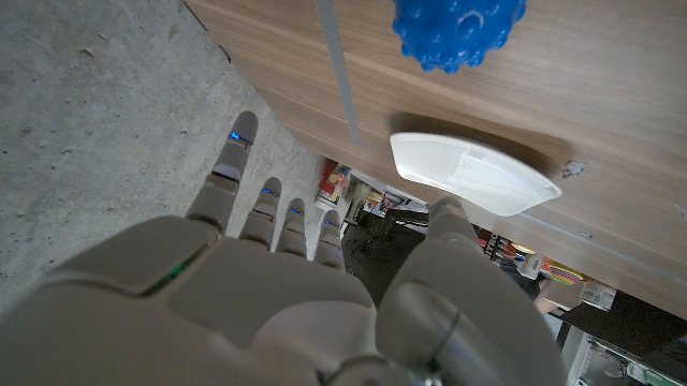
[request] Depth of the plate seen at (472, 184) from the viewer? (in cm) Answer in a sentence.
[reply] The camera is separated from the plate seen at (472, 184) by 36.5 cm.
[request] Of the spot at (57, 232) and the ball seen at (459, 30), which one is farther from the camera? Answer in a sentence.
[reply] Seen from the camera, of the ball seen at (459, 30) and the spot at (57, 232) the further one is the spot at (57, 232).
